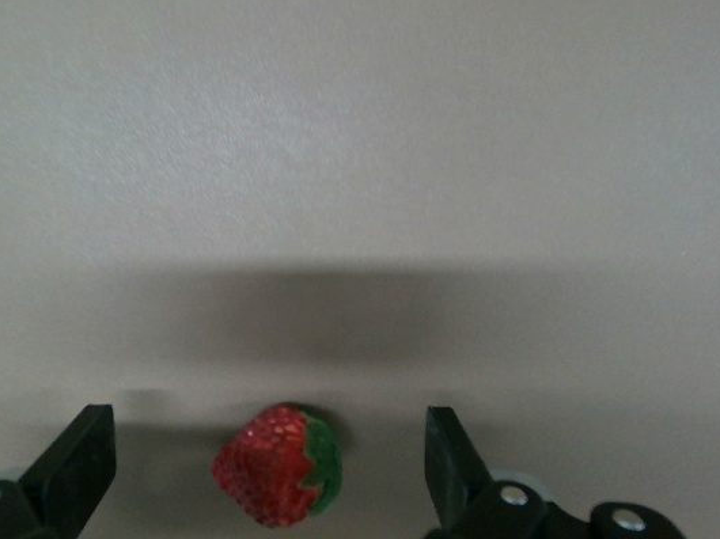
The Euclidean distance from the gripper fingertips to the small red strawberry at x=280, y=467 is 0.019 m.
